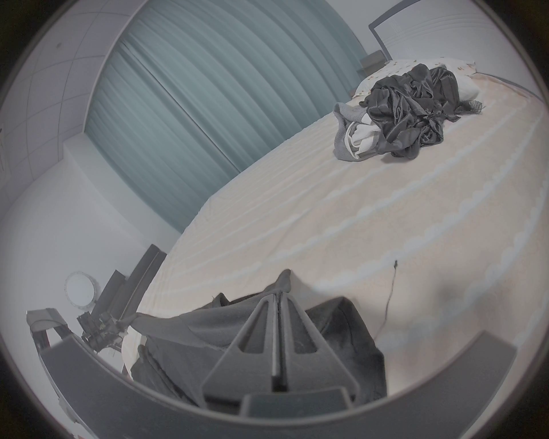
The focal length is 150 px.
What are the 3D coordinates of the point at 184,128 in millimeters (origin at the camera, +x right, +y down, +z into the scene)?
(-972, -984, 1295)

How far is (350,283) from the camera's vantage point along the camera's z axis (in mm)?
144

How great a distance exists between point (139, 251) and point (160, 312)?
6.670 ft

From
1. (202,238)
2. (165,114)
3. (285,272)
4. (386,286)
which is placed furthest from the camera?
(165,114)

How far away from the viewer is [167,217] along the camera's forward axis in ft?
6.975

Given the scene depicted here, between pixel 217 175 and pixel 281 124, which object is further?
pixel 217 175

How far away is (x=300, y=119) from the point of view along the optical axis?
1230 mm

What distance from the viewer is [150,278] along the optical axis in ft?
5.276

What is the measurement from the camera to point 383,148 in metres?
0.197

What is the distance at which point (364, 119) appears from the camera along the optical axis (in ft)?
0.765

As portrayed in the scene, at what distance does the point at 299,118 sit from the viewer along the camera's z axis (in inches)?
48.23

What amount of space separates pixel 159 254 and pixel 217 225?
202.4 centimetres

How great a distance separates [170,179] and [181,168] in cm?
25.9

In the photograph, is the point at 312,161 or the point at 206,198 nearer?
the point at 312,161

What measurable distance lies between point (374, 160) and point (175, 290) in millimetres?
681

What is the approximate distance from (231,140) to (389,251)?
5.325 feet

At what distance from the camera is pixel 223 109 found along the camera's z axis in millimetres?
1189

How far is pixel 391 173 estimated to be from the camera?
0.202 m

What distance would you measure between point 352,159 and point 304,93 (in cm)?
127.7

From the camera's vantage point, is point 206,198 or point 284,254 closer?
point 284,254

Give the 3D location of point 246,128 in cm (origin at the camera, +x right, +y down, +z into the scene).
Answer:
(-27.7, -89.9, 130.9)

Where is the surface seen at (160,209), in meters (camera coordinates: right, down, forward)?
(-1.828, -0.163, 2.019)

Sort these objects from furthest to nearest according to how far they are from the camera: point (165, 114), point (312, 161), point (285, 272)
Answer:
point (165, 114), point (312, 161), point (285, 272)
